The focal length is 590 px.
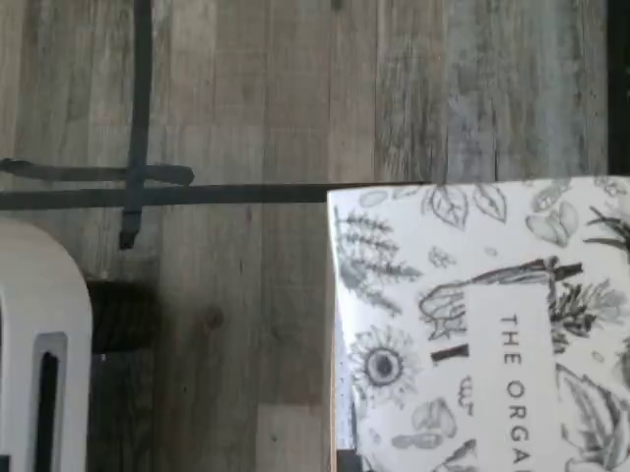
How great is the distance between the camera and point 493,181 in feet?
1.918

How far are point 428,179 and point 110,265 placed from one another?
32.9cm

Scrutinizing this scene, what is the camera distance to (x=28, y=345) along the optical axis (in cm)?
28.6

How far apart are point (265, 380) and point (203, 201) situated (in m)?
0.188

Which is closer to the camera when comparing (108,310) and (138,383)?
(108,310)

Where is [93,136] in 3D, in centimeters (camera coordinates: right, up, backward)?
(-23.6, 11.3, -61.2)

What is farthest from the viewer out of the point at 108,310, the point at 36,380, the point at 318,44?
the point at 318,44

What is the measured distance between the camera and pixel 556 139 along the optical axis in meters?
0.585

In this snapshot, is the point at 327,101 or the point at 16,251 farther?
the point at 327,101

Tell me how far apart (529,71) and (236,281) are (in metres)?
0.358

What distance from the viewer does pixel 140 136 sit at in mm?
610

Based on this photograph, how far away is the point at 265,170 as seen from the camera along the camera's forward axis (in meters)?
0.598

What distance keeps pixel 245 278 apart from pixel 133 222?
0.420 feet

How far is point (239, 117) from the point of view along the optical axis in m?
0.606

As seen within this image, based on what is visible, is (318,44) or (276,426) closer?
(276,426)

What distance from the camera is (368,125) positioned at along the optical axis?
0.597m

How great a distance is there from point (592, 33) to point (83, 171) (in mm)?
530

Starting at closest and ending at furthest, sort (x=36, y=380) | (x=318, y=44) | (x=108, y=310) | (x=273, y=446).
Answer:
(x=36, y=380) → (x=108, y=310) → (x=273, y=446) → (x=318, y=44)

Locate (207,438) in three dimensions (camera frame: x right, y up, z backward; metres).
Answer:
(-0.112, -0.184, -0.574)

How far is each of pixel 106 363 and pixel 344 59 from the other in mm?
385

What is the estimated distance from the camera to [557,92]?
589mm

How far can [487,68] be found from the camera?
595 mm

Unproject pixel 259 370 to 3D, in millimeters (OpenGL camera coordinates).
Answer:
(-62, -120, -578)
